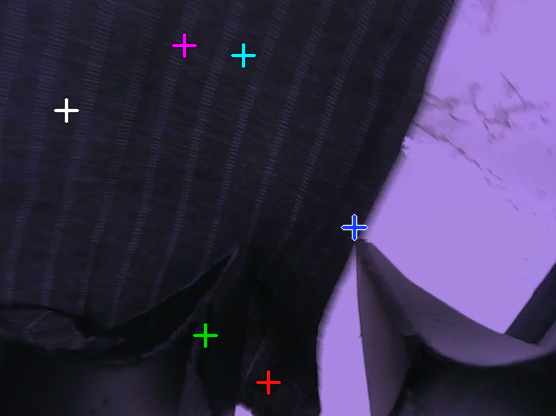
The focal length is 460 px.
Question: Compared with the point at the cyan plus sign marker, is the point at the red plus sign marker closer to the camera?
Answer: no

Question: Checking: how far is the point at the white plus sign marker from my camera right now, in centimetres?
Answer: about 14 cm

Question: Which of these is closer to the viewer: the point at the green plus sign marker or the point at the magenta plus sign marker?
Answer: the point at the green plus sign marker

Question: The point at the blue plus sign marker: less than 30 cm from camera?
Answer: yes

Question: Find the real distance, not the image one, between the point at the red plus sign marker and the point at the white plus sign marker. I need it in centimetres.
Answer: about 12 cm

